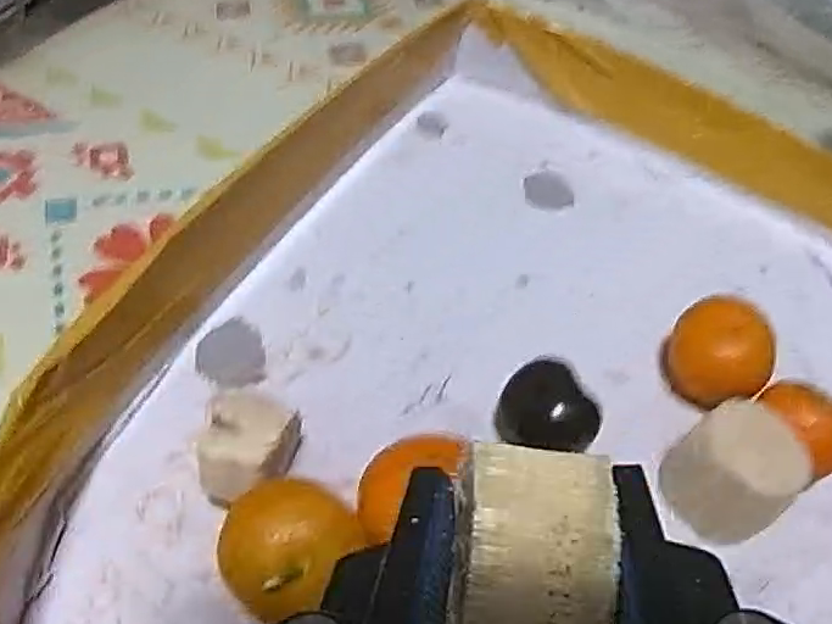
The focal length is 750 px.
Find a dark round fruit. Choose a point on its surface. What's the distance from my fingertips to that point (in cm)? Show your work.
Where the fingertips would meet: at (527, 488), depth ≈ 13.1 cm
Dark round fruit: at (545, 411), depth ≈ 20.2 cm
Forward = object depth - fingertip depth = 20.2 - 13.1 = 7.1 cm
Right of the fingertips ≈ 0.5 cm
Down from the fingertips ≈ -0.3 cm
Straight-line distance = √(forward² + right² + down²) = √(7.1² + 0.5² + (-0.3)²) = 7.1 cm
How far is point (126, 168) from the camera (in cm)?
25.0
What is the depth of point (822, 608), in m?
0.202
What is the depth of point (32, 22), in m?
0.298
